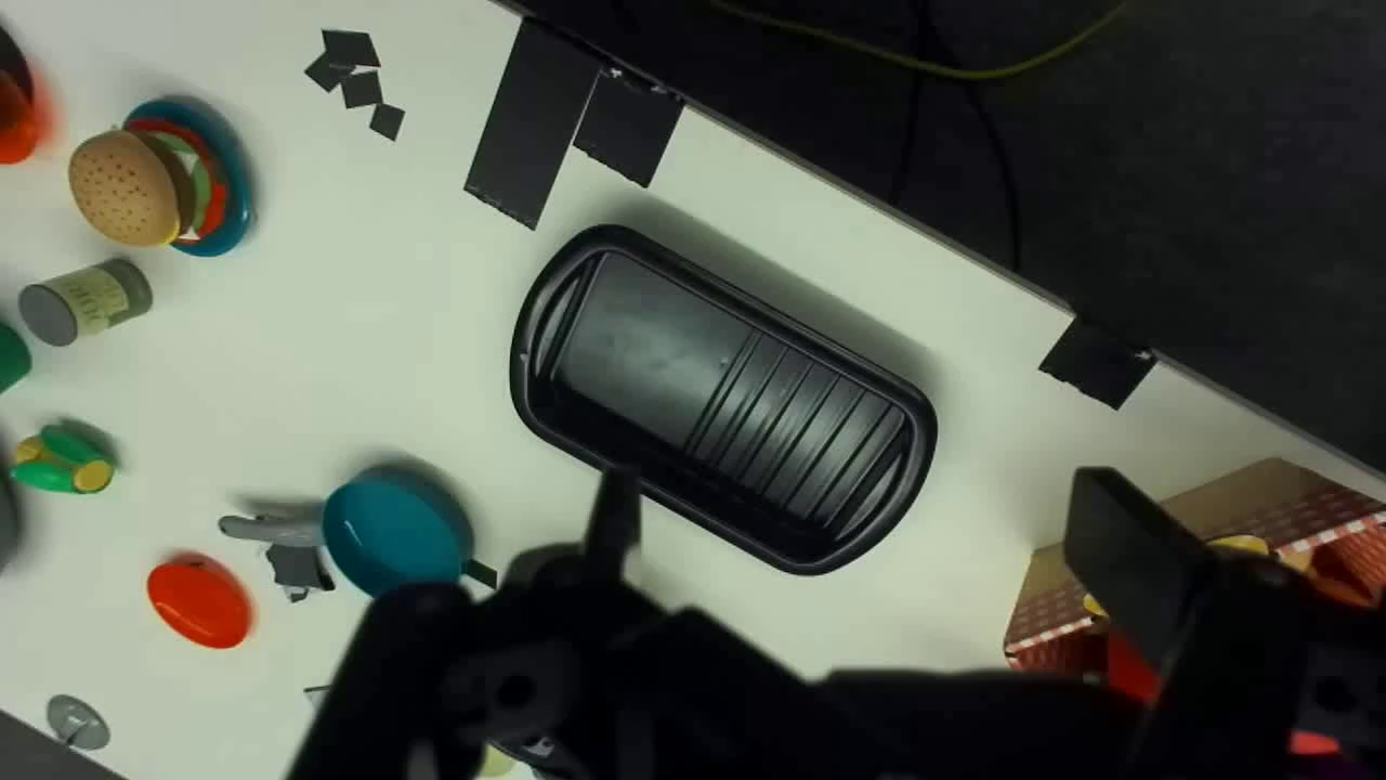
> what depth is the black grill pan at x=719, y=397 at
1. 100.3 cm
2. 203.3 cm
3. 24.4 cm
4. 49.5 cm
4
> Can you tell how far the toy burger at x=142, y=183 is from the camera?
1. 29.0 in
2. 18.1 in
2
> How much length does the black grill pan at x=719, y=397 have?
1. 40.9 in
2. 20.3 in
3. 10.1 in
3
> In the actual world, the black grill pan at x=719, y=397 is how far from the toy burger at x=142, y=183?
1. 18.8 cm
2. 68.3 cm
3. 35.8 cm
3
